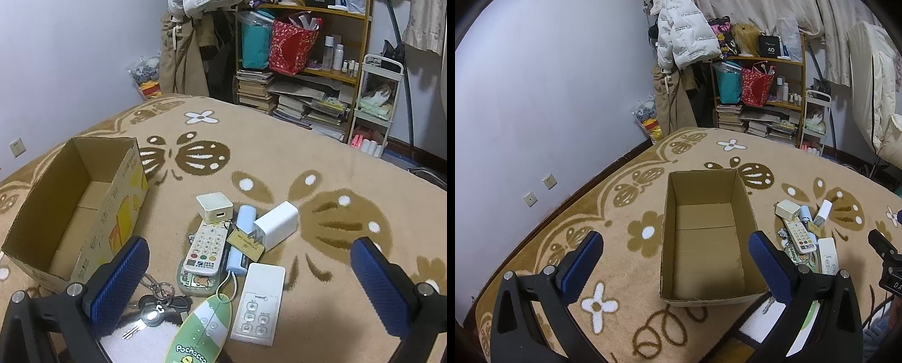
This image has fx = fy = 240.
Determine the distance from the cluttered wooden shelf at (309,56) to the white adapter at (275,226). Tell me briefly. I'd say 976 mm.
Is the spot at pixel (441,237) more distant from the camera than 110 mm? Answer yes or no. yes
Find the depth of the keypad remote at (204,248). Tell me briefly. About 290 mm.
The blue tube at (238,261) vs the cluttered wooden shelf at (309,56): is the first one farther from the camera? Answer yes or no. no
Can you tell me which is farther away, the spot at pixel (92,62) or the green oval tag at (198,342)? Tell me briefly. The spot at pixel (92,62), I'd say.
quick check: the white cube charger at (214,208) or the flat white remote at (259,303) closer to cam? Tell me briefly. That's the flat white remote.
